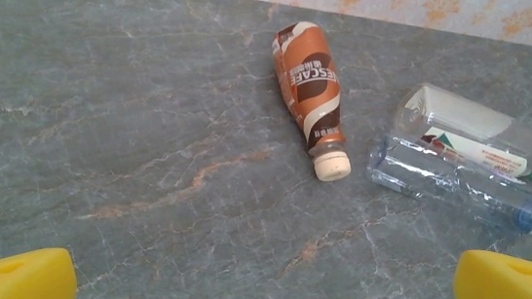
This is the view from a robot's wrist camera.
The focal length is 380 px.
Q1. After a quarter turn to the left, which edge would the white-labelled bottle near (434, 115) be closer to, the bottom or top?
A1. Top.

Q2. Name the side of the brown-and-orange bottle near (304, 62) where the white-labelled bottle near (434, 115) is, left or right.
A2. Right.

